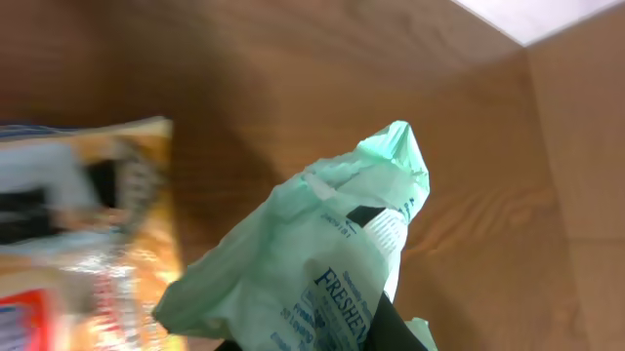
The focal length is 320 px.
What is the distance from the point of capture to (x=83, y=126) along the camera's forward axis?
0.525ft

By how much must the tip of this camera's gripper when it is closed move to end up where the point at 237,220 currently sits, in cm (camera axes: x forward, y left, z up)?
(10.8, 4.9, 0.5)

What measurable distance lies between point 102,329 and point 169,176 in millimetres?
84

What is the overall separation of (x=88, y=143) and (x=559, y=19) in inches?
30.96

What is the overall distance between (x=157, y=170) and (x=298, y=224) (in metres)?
0.10

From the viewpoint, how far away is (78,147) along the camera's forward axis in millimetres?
121

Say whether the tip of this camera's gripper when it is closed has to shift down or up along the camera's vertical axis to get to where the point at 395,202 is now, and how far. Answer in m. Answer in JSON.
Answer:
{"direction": "up", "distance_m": 0.027}

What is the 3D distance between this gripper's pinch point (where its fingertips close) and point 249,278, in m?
0.03

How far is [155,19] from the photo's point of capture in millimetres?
192

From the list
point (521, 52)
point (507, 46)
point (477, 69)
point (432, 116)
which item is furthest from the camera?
point (521, 52)

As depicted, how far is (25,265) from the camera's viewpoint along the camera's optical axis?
109 mm

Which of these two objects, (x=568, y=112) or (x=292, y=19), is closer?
(x=292, y=19)

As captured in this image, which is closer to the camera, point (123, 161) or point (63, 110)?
point (123, 161)

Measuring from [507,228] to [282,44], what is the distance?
0.42m

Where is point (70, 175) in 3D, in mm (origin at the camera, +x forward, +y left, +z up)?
(118, 92, 0)

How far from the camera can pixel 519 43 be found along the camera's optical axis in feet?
2.18

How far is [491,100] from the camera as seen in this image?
1.683 ft

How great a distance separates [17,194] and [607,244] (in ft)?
2.75

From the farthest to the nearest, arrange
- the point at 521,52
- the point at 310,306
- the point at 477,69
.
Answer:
1. the point at 521,52
2. the point at 477,69
3. the point at 310,306

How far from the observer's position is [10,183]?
0.352 feet

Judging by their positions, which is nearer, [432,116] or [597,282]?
[432,116]

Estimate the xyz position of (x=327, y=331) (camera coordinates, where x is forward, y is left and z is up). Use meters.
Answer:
(0.063, -0.003, -0.031)

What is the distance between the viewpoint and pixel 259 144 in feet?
0.73

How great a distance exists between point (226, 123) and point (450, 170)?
0.29 metres

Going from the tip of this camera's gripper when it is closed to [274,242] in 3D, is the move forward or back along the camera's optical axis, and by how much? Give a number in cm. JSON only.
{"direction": "back", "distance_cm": 2.4}

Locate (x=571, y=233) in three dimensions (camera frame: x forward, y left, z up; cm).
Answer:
(64.2, -52.5, -11.8)

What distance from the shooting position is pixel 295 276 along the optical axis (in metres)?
0.07
